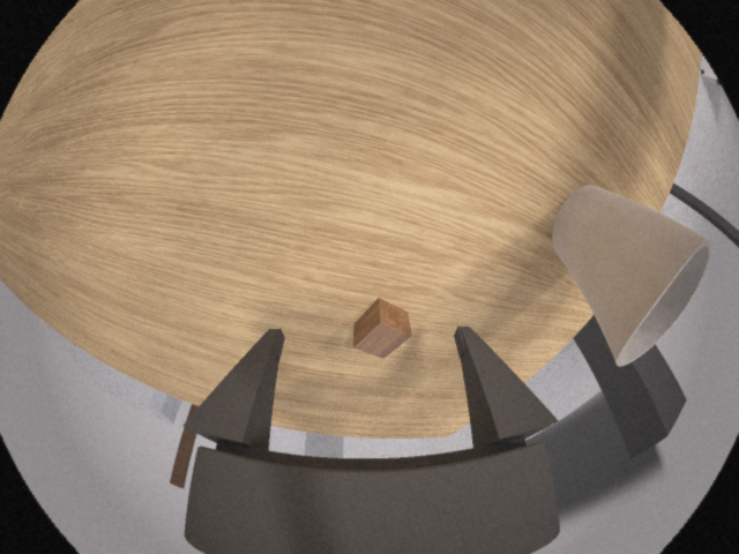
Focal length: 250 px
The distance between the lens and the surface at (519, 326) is 184 mm.
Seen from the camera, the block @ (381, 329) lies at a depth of 144 mm.
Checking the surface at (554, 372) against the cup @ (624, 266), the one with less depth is the cup @ (624, 266).
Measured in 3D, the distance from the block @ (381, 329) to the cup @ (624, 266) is 134 mm.
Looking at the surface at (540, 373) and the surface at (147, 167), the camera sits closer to the surface at (147, 167).
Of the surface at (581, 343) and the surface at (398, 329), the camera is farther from the surface at (581, 343).
